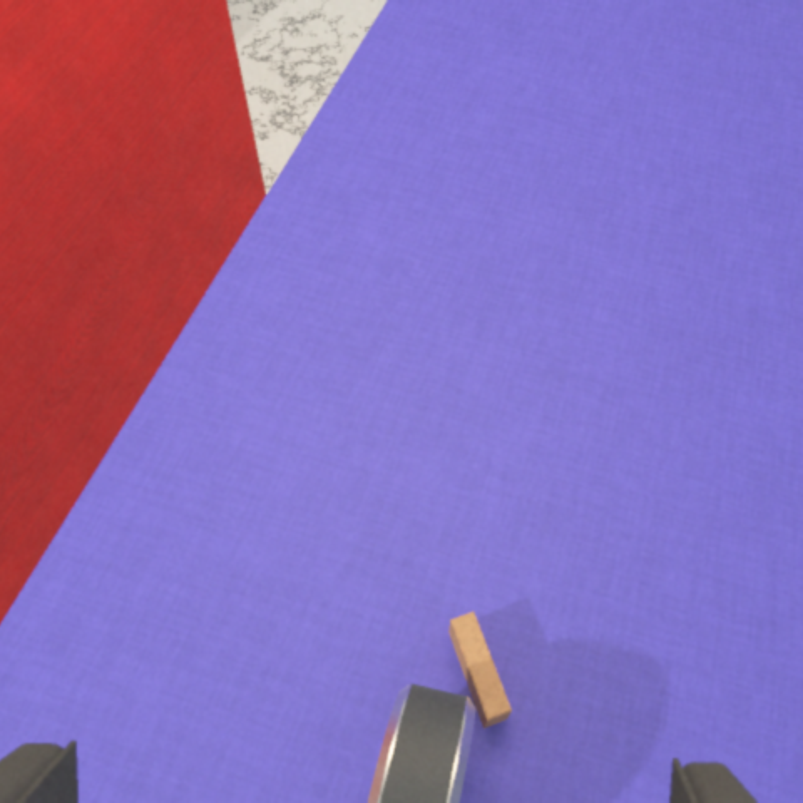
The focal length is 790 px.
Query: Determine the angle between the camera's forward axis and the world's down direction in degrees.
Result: 31
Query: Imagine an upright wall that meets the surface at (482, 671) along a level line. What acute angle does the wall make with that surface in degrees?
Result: 89
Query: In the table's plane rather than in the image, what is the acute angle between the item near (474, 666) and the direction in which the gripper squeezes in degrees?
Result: 68
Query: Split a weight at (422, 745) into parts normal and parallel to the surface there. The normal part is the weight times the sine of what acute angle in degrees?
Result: 72
